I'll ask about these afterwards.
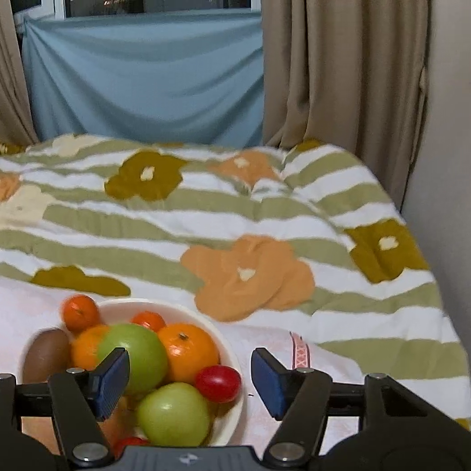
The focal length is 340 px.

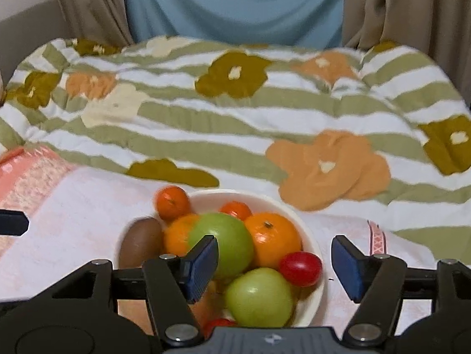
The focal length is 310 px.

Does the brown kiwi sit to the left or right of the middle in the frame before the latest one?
left

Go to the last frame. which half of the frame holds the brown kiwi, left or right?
left

